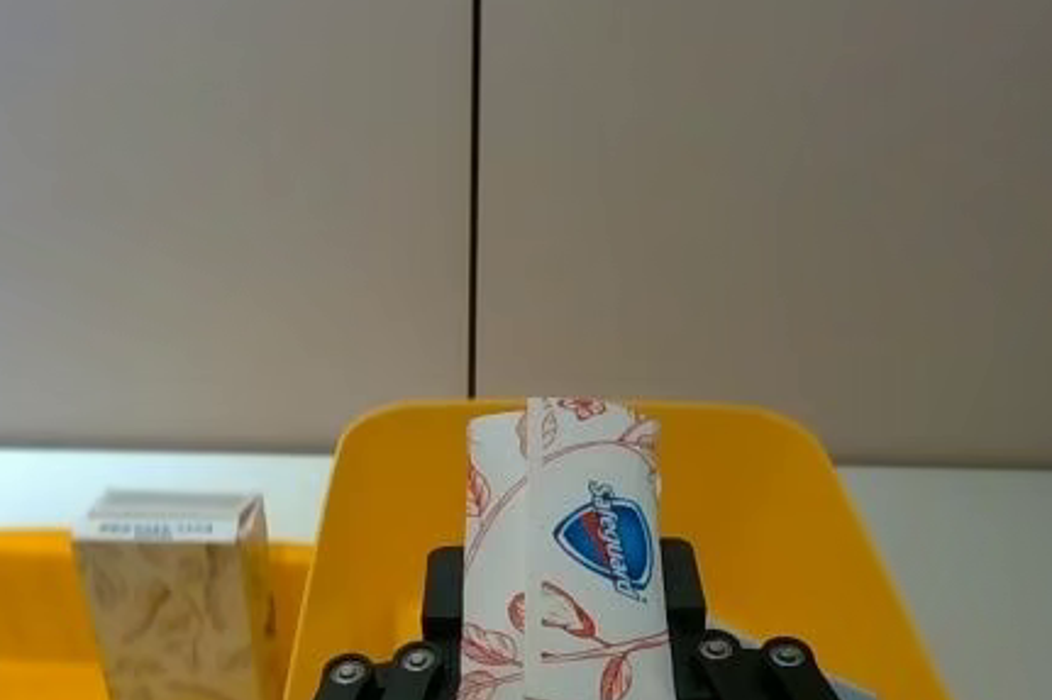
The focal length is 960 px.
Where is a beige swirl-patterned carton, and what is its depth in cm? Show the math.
Pixel: (174, 564)
Edges: (94, 623), (271, 604)
Apparent span = sqrt((271 - 94)**2 + (623 - 604)**2) = 178 px
Real span ~ 6.7 cm
Distance = focal length * real span / apparent span = 960 * 6.7 / 178 = 36.1 cm
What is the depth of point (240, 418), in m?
0.570
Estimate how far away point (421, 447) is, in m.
0.417
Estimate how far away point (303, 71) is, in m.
0.452
